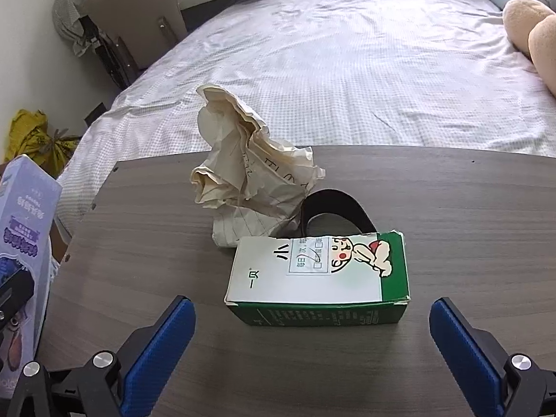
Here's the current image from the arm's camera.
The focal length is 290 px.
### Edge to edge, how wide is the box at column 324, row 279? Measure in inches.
1.6 in

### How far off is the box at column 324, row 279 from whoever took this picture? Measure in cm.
12.3 cm.

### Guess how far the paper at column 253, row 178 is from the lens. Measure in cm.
Looks like 14.2 cm.

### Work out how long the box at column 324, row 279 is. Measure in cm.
Around 7.8 cm, longest side.

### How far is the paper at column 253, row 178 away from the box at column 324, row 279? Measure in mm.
About 60 mm.

